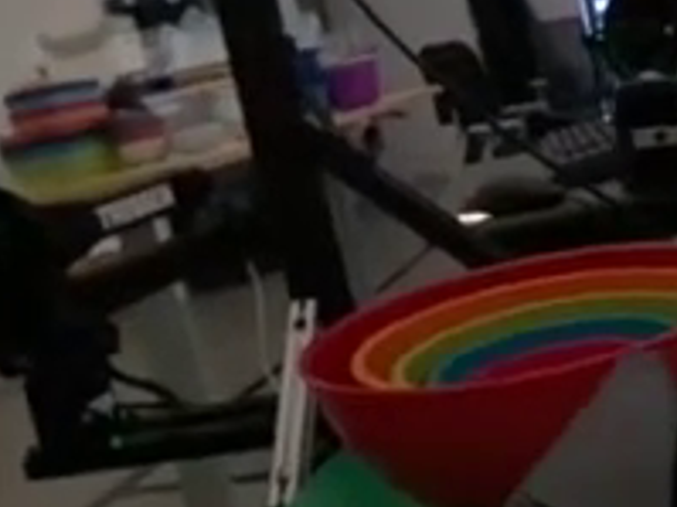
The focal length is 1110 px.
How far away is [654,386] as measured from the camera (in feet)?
0.311

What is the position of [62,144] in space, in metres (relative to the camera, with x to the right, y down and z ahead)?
(-0.507, -0.210, 2.247)

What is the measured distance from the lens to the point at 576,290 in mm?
696

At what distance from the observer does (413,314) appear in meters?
0.704

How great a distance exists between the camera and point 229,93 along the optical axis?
8.179 ft

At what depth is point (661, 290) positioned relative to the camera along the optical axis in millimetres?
658

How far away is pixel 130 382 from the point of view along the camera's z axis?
0.919 metres

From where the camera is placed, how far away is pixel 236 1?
77.1cm

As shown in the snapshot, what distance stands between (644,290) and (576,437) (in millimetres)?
606

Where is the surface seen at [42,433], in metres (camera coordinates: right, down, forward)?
(-0.219, 0.137, 0.917)

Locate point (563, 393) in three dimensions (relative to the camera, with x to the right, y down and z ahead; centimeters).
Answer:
(10.9, 6.8, 53.1)

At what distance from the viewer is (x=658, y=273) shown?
664mm

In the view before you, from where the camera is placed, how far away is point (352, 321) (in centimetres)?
67.6
